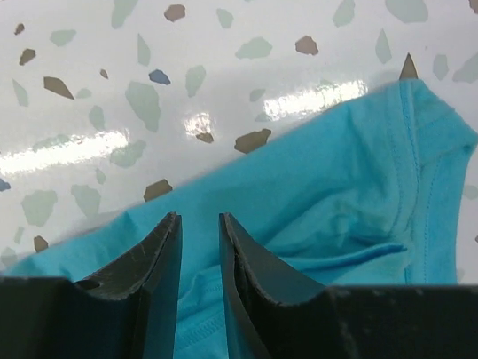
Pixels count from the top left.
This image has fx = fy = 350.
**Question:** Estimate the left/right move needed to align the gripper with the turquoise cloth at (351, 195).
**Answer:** The off-center distance of the turquoise cloth at (351, 195) from the gripper centerline is 74mm right.

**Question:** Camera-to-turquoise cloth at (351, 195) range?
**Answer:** The distance from the camera to the turquoise cloth at (351, 195) is 169mm.

